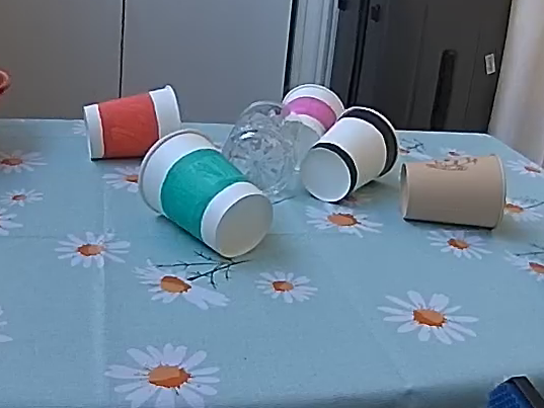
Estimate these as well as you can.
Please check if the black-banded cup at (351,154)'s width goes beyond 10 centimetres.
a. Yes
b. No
b. No
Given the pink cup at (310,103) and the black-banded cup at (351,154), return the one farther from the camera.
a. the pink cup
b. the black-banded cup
a. the pink cup
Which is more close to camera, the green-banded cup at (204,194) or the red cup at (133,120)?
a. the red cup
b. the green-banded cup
b. the green-banded cup
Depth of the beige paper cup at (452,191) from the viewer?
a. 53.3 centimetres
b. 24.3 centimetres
a. 53.3 centimetres
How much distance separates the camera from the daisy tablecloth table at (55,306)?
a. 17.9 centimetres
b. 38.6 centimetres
b. 38.6 centimetres
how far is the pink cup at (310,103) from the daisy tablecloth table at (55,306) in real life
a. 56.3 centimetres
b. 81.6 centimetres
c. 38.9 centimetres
c. 38.9 centimetres
